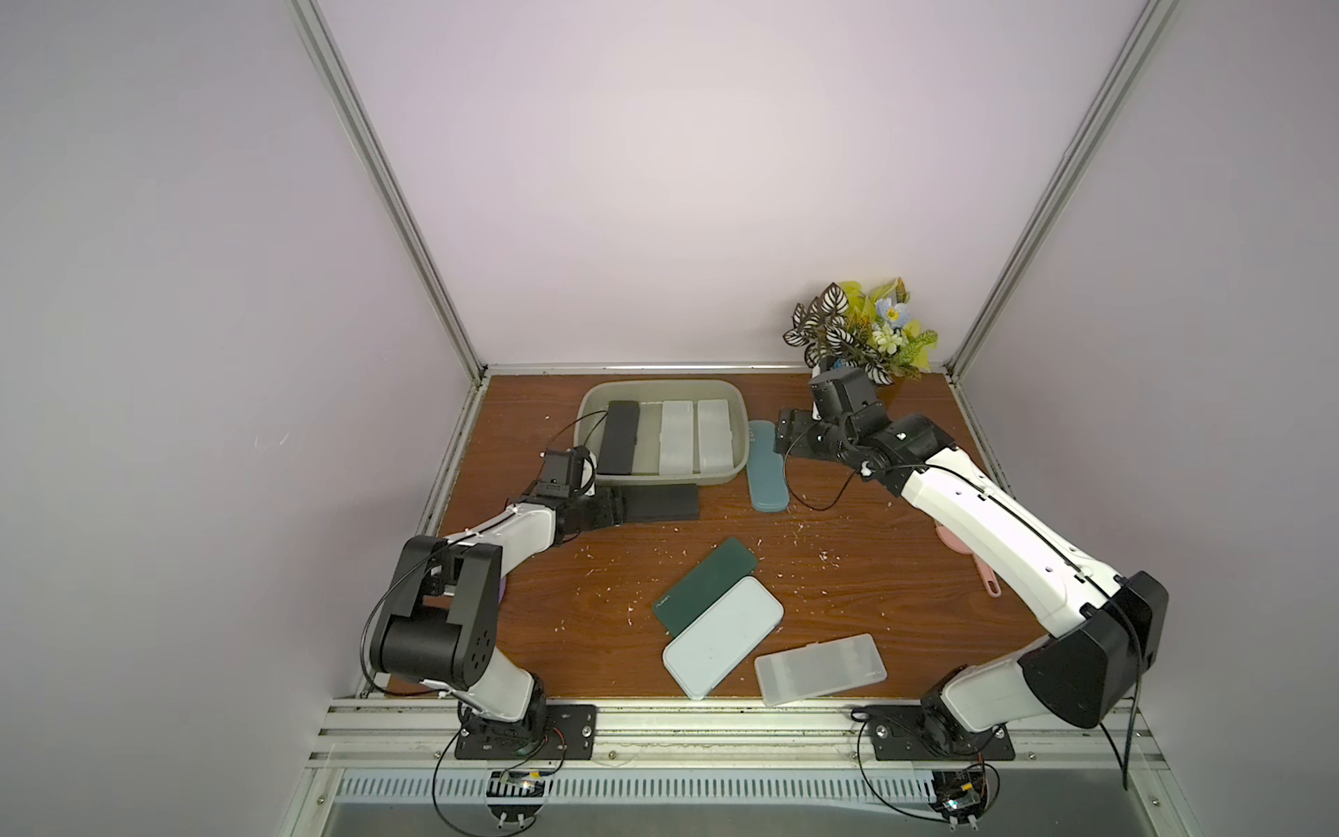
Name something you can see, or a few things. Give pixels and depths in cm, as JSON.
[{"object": "dark green pencil case", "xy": [720, 572], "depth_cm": 89.8}]
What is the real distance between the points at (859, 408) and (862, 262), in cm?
63.4
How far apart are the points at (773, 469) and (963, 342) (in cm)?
57.6
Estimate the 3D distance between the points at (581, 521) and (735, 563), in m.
0.291
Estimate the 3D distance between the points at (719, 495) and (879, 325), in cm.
45.2
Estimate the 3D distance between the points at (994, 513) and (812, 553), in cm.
48.8
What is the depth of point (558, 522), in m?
0.701
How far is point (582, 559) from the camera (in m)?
0.935
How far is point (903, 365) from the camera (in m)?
0.970
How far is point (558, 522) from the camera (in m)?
0.700
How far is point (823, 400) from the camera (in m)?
0.599
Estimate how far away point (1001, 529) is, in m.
0.466
